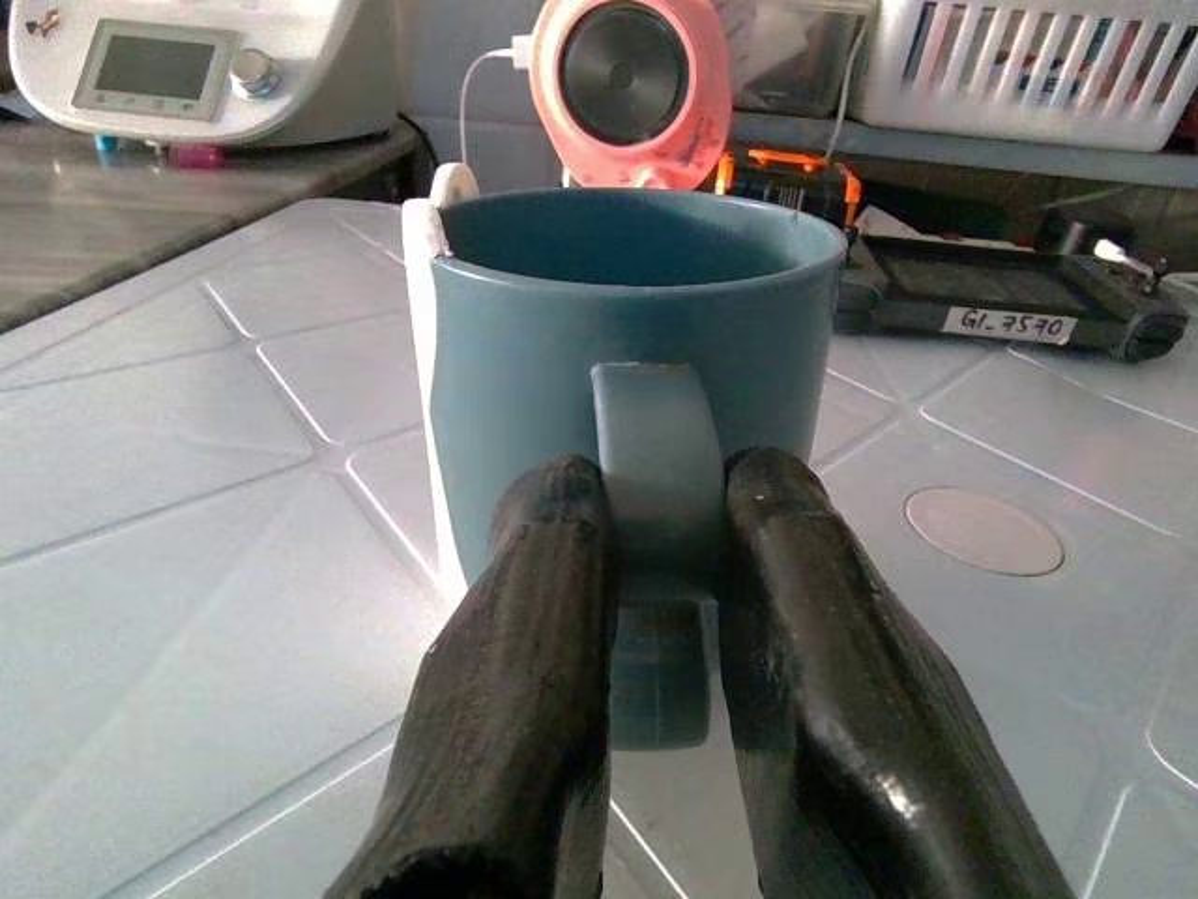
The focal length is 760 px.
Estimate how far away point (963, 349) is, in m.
0.367
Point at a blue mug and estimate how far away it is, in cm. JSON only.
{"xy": [642, 332], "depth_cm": 10.4}
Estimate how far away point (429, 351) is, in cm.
12.8
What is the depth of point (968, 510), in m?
0.242
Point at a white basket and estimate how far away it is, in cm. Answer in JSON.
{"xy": [1092, 73], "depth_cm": 48.8}
